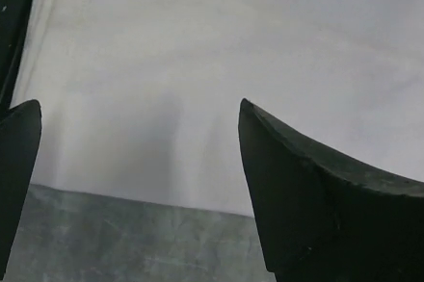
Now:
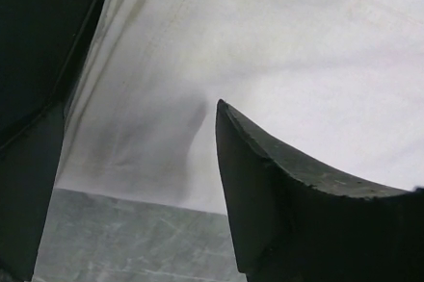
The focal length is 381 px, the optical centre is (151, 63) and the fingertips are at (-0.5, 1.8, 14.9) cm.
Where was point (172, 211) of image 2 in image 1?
[115, 211]
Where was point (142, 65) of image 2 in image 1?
[61, 61]
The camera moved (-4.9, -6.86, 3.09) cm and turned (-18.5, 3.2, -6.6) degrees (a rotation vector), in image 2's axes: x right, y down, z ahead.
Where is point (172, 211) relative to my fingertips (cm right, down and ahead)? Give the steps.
In image 1: (115, 211)
Lens distortion: small
Corrected for the turn = (115, 211) rotated by (18.5, -3.2, 6.6) degrees = (87, 76)
Parallax in y = 76 - 211 = -135 px
Pixels from centre = 76 - 63 = 13 px
Depth = (focal length * move down - pixels from centre * move ahead) / parallax = (381 * (-6.86) - 13 * 3.09) / (-135) = (-2613.66 - 40.17) / (-135) = -2653.83 / (-135) = 19.7 cm
Right of the camera = (x - centre x) * depth / focal length = (172 - 151) * 19.7 / 381 = 1.1 cm
Down from the camera = (y - centre y) * depth / focal length = (211 - 63) * 19.7 / 381 = 7.7 cm
From the fingertips = (right, down, depth) - fingertips = (1.1, 7.7, 19.7) - (-0.5, 1.8, 14.9) = (1.6, 5.9, 4.8) cm
Is that point where the fingertips would close? no
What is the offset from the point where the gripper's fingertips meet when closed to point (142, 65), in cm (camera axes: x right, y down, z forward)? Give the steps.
In image 1: (61, 61)
Lens distortion: small
Corrected for the turn = (61, 61) rotated by (18.5, -3.2, 6.6) degrees = (40, -80)
Parallax in y = -80 - 65 = -145 px
Pixels from centre = -80 - 63 = -143 px
Depth = (focal length * move down - pixels from centre * move ahead) / parallax = (381 * (-6.86) - (-143) * 3.09) / (-145) = (-2613.66 - (-441.87)) / (-145) = -2171.79 / (-145) = 15.0 cm
Right of the camera = (x - centre x) * depth / focal length = (142 - 151) * 15.0 / 381 = -0.4 cm
Down from the camera = (y - centre y) * depth / focal length = (65 - 63) * 15.0 / 381 = 0.1 cm
From the fingertips = (right, down, depth) - fingertips = (-0.4, 0.1, 15.0) - (-0.5, 1.8, 14.9) = (0.1, -1.7, 0.1) cm
Is that point where the fingertips would close? maybe
